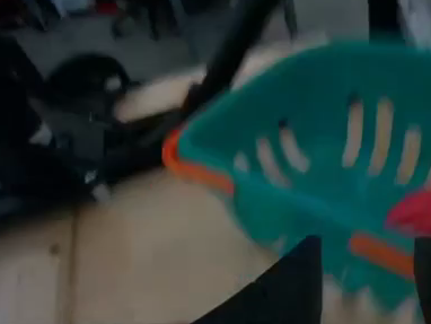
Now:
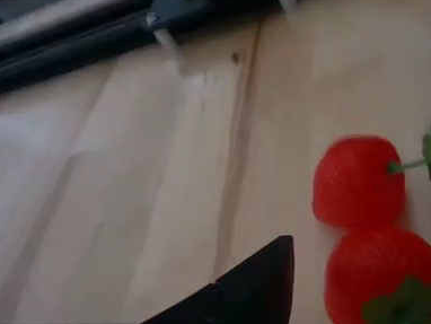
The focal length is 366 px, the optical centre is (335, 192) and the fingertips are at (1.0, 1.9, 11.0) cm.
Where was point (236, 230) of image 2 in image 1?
out of view
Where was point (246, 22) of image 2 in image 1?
[60, 210]
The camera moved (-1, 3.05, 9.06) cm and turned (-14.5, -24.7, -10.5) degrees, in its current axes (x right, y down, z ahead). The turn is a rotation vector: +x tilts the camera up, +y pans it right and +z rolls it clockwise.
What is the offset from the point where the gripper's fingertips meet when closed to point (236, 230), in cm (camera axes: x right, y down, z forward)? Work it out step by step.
Match in image 1: out of view, so can't triangulate
Depth by eye: about 17.6 cm
Right of the camera = (x - centre x) * depth / focal length = (236 - 335) * 17.6 / 366 = -4.8 cm
Down from the camera = (y - centre y) * depth / focal length = (230 - 192) * 17.6 / 366 = 1.8 cm
From the fingertips = (right, down, depth) - fingertips = (-4.8, 1.8, 17.6) - (1.0, 1.9, 11.0) = (-5.8, -0.1, 6.6) cm
Would closing now pinch that exact spot? no
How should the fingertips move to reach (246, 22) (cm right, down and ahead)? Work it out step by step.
Match in image 1: (60, 210)
Lens distortion: small
With the camera's turn undone = (60, 210) rotated by (14.5, 24.7, 10.5) degrees = (260, 91)
Parallax in y = 91 - 22 = 69 px
Pixels from centre = 91 - 192 = -101 px
Depth = (focal length * move down - pixels from centre * move ahead) / parallax = (366 * 3.05 - (-101) * 9.06) / 69 = (1116.3 - (-915.06)) / 69 = 2031.36 / 69 = 29.4 cm
Right of the camera: about -7.2 cm
Down from the camera: about -13.8 cm
From the fingertips = (right, down, depth) - fingertips = (-7.2, -13.8, 29.4) - (1.0, 1.9, 11.0) = (-8.2, -15.7, 18.4) cm
Would closing now pinch that exact spot? no
